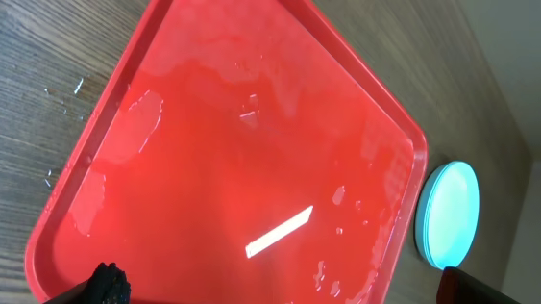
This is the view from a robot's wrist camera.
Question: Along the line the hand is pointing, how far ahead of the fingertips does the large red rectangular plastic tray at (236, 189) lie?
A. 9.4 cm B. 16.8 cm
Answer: B

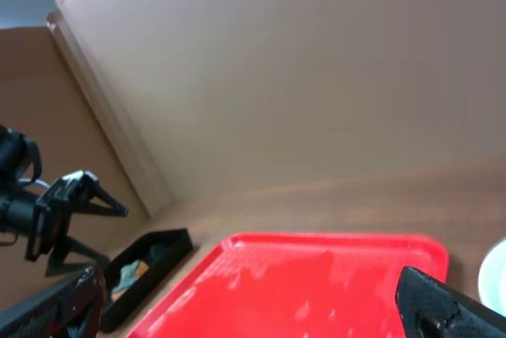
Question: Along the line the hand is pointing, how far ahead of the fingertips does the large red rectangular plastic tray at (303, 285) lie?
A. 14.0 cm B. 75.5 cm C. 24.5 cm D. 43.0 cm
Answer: C

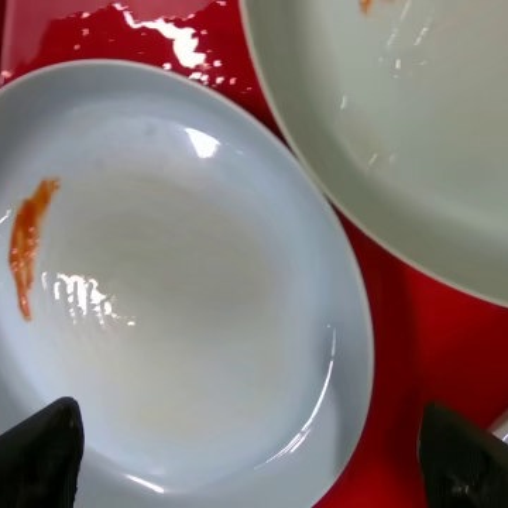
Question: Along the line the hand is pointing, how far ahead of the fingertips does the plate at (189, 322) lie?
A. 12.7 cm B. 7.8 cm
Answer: B

